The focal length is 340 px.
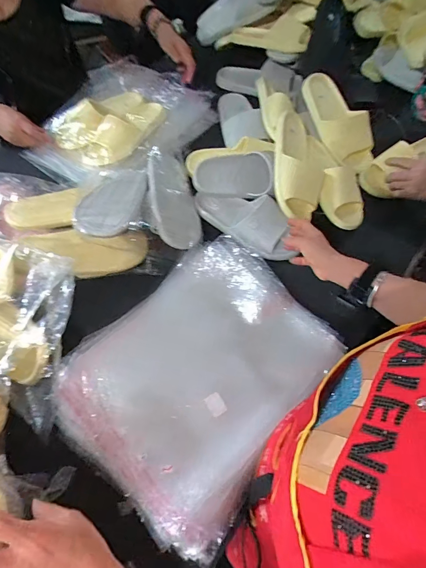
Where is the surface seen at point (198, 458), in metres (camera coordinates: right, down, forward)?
(-0.021, 0.260, 0.510)

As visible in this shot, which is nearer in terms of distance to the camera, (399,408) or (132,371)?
(399,408)

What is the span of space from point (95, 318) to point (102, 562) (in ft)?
1.462

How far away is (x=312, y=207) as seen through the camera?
73.6 centimetres

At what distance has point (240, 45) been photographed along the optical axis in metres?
1.035

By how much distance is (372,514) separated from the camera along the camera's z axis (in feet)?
0.626

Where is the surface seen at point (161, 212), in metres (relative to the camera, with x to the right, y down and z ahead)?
(-0.100, -0.140, 0.672)

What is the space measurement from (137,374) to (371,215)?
600 millimetres

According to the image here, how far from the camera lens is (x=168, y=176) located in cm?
76.8

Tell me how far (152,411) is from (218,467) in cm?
13.2

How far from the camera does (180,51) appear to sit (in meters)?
0.952

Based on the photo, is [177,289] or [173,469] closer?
[173,469]

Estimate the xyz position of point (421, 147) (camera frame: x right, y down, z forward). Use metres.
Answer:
(0.488, -0.320, 0.803)

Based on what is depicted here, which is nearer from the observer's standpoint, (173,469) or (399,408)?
(399,408)

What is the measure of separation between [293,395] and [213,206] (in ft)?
1.462

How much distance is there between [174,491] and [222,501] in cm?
6.8

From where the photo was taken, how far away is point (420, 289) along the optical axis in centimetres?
47.5

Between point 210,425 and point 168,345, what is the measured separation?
151mm

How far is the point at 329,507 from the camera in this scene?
21.1cm

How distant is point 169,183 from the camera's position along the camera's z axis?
745 mm

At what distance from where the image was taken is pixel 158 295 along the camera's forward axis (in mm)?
636

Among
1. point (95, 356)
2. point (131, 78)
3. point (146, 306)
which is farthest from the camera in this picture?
point (131, 78)

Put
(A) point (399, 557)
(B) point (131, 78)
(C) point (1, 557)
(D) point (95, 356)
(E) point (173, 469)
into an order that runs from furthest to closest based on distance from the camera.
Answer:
(B) point (131, 78), (D) point (95, 356), (E) point (173, 469), (C) point (1, 557), (A) point (399, 557)
